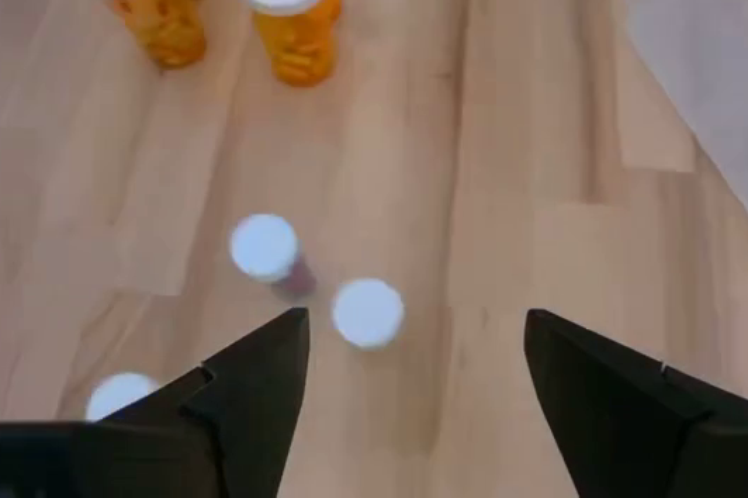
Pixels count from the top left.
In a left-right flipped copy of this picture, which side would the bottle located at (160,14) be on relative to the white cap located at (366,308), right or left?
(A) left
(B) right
B
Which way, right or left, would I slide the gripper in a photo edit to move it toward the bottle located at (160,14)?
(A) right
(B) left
B
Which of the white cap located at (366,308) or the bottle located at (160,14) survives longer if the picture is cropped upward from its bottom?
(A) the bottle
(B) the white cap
A
